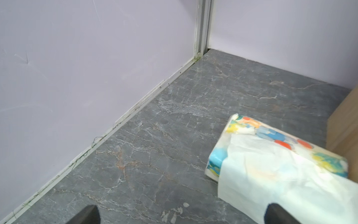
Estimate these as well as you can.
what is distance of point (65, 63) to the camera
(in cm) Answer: 23.3 centimeters
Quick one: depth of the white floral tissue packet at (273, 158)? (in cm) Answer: 18.1 centimeters
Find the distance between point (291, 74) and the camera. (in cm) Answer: 42.1 centimeters
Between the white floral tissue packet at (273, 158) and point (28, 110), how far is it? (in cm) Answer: 29.6 centimeters
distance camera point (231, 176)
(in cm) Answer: 18.5 centimeters
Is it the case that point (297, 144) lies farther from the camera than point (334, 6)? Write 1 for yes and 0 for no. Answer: 0
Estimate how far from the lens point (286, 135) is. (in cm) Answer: 21.7 centimeters
